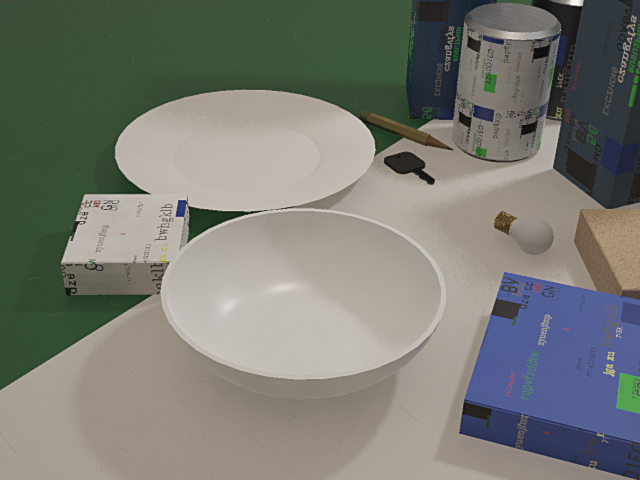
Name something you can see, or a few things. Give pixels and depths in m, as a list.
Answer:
- plate (245,150): 0.734 m
- box (124,243): 0.580 m

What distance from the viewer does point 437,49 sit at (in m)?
0.76

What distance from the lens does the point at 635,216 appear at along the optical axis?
614 millimetres

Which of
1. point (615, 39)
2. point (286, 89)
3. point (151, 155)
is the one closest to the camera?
point (615, 39)

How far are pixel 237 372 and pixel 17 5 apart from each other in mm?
724

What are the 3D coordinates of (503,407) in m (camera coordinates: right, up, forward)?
(0.094, -0.086, 0.465)

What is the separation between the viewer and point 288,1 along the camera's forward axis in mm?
1053

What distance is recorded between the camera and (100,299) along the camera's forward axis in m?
0.57

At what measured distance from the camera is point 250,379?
0.46 meters

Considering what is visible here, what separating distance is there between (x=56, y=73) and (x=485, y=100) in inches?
16.48

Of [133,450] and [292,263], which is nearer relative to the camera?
[133,450]

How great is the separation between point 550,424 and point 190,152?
0.39 meters

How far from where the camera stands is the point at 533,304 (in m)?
0.54

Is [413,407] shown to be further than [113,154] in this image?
No

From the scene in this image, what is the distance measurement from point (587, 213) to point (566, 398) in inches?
7.28

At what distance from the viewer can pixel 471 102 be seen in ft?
2.35

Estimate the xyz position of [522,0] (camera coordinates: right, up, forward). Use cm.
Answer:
(24.0, 28.4, 107.1)

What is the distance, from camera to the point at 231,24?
987 mm
